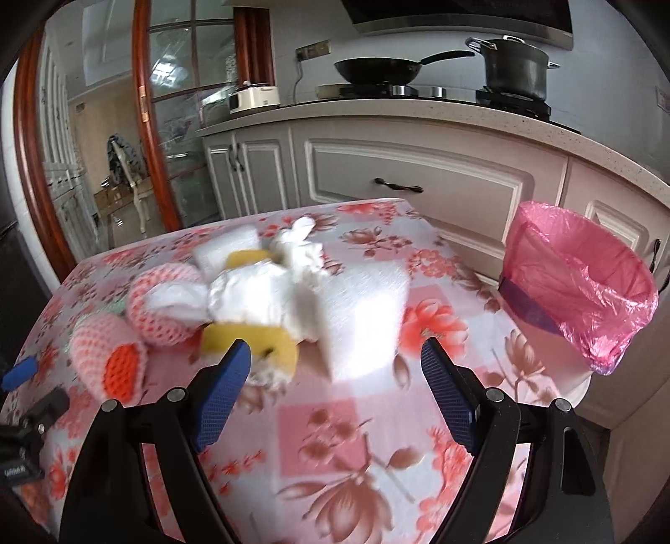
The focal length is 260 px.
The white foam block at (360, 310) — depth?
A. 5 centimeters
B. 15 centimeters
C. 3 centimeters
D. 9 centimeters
B. 15 centimeters

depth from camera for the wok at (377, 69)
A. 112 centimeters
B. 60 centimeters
B. 60 centimeters

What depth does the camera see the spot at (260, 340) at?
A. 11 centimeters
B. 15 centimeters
B. 15 centimeters

